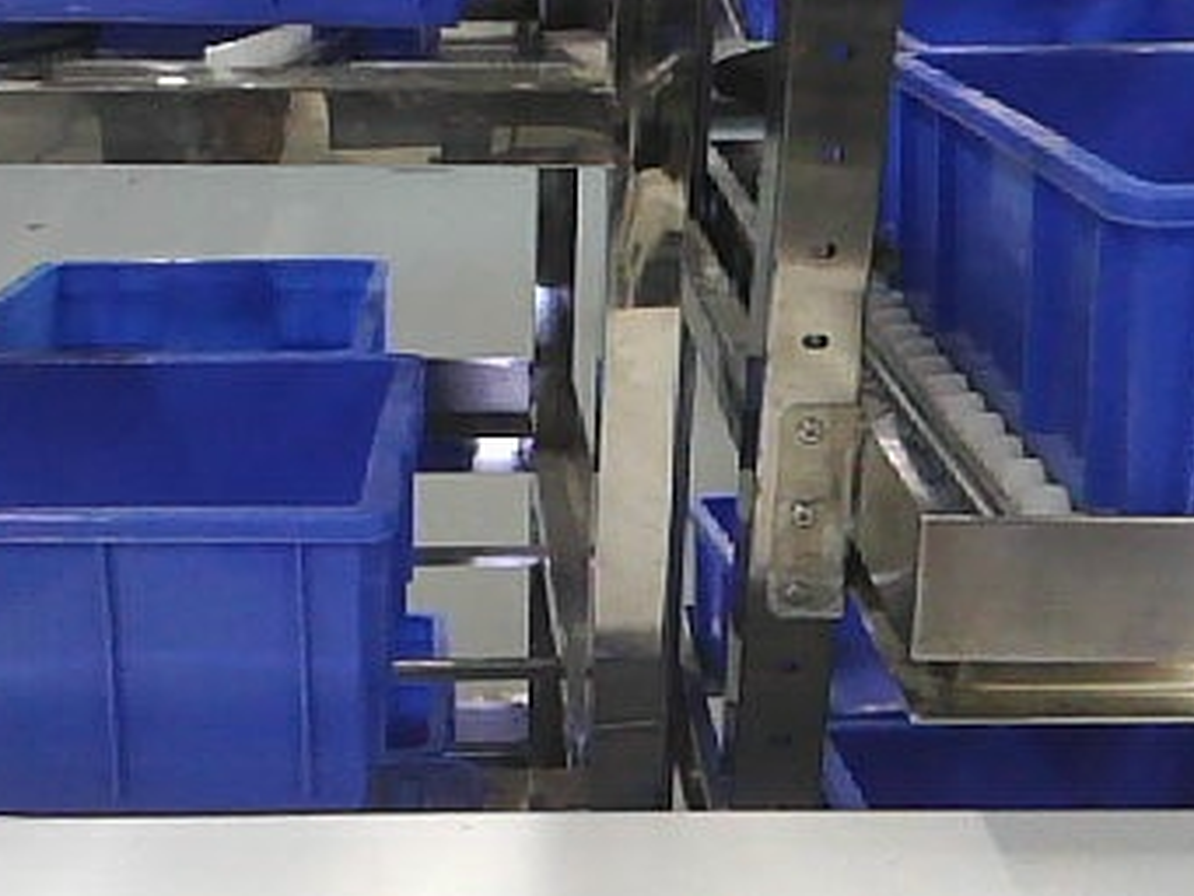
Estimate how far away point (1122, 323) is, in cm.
76.3
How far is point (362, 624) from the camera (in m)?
0.90
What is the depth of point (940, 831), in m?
0.84
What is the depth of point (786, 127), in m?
0.81
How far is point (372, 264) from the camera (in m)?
1.62
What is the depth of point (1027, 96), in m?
1.16
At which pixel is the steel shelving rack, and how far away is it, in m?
(964, 610), 0.772 m
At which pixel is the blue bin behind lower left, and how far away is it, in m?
(152, 302), 1.616 m
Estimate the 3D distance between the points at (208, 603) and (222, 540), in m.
0.04
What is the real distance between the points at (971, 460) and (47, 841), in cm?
51.8
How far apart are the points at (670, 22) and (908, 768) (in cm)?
79.3
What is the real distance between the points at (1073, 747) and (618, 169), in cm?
80.3
